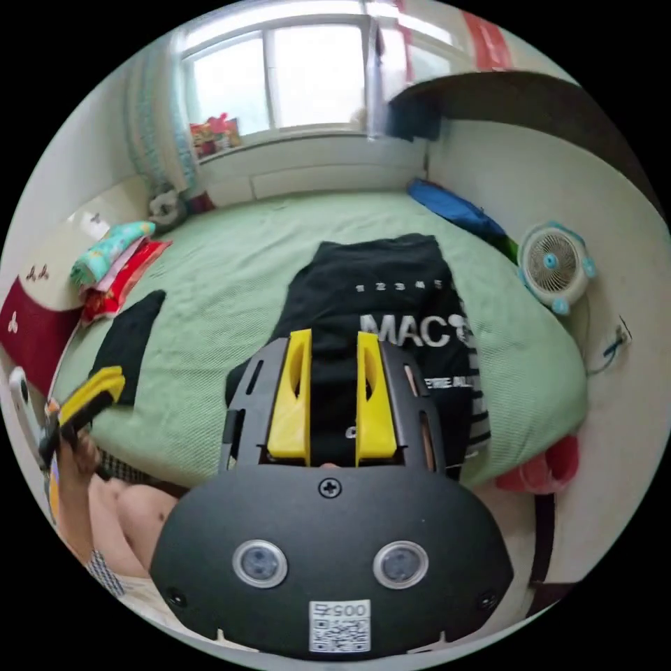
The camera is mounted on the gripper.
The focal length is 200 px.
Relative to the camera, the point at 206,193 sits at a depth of 44.9 inches.
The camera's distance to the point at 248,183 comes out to 45.9 inches.
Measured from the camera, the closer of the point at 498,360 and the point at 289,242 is the point at 498,360.
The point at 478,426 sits 7.9 inches from the camera.
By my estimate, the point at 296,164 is 43.7 inches from the camera.
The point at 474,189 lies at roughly 30.6 inches from the camera.
